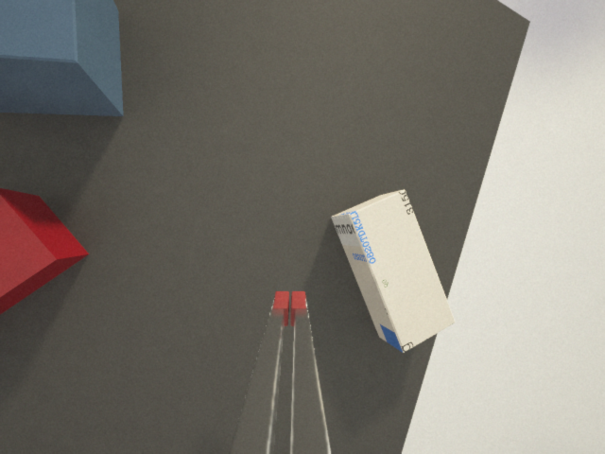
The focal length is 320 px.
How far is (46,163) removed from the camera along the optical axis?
0.528 ft

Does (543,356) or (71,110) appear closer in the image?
(71,110)

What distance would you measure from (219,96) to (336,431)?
0.212 m

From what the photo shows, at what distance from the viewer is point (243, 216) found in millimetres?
184

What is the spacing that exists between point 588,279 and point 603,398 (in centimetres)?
44.0

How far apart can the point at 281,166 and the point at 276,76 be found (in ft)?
0.179

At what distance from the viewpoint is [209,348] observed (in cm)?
17.9

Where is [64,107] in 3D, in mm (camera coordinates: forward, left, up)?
(154, 115, 58)

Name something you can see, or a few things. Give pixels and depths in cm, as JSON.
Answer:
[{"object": "cube", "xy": [60, 58], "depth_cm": 11.4}, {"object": "box", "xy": [394, 270], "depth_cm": 17.5}]

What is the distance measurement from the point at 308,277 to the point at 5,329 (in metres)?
0.155

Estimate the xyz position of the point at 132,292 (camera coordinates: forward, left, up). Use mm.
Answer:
(170, 90, -35)

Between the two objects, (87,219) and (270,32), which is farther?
(270,32)

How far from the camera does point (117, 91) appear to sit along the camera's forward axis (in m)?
0.162

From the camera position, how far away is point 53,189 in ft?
0.530

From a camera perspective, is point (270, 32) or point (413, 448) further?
point (413, 448)

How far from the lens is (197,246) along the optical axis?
0.178 meters

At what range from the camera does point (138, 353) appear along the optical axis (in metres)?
0.170

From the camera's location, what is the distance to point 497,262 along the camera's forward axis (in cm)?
105.8
